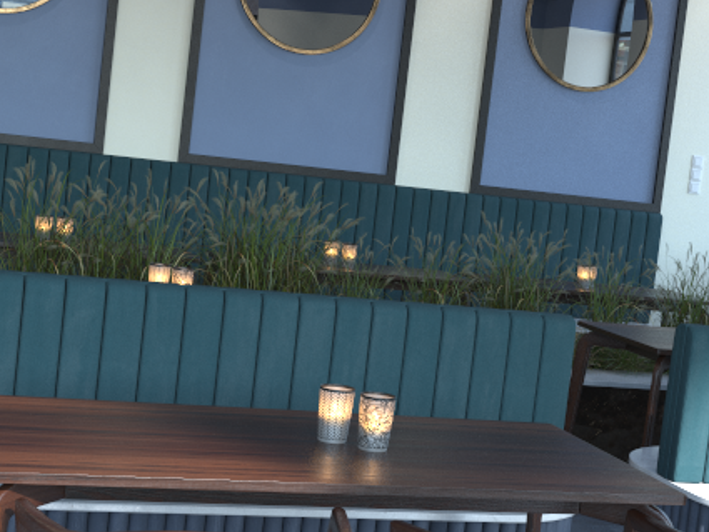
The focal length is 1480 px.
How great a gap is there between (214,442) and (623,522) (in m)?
0.89

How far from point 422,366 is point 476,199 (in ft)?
15.0

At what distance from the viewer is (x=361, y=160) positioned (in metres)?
8.69

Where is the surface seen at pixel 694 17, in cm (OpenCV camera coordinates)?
(214, -156, 922)

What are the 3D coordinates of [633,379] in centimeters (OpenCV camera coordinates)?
(126, 51, 666)

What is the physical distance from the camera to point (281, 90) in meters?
8.50

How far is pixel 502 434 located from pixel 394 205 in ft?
17.1

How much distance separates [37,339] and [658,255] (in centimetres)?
594

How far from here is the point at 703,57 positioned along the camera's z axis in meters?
9.27

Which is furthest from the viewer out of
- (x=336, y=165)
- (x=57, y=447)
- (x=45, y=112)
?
(x=336, y=165)

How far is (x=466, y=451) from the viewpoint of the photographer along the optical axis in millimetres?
3307

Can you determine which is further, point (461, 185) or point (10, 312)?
point (461, 185)

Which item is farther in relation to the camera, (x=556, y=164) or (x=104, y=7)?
(x=556, y=164)

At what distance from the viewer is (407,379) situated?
435 cm

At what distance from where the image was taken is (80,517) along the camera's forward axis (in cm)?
370

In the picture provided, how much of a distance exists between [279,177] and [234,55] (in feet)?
2.41

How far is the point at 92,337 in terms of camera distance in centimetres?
406

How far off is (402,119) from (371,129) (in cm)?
21

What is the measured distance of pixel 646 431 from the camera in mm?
5599

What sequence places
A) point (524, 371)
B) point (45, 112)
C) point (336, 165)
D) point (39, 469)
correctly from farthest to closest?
point (336, 165)
point (45, 112)
point (524, 371)
point (39, 469)

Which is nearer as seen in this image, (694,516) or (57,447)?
(57,447)

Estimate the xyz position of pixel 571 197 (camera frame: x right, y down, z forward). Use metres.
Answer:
(1.34, -0.42, 9.09)

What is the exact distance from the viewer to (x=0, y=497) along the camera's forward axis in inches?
106
